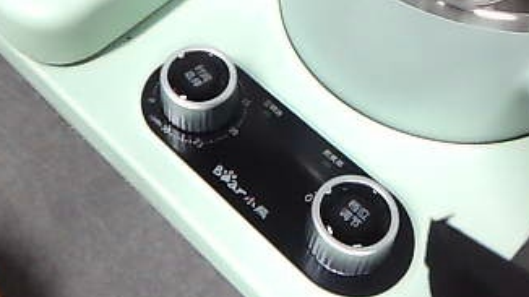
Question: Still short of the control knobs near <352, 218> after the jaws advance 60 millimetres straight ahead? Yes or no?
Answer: Yes.

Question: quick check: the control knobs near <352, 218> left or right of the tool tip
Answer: Right.

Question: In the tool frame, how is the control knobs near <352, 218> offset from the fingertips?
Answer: 57 millimetres right, 80 millimetres down, 134 millimetres forward.

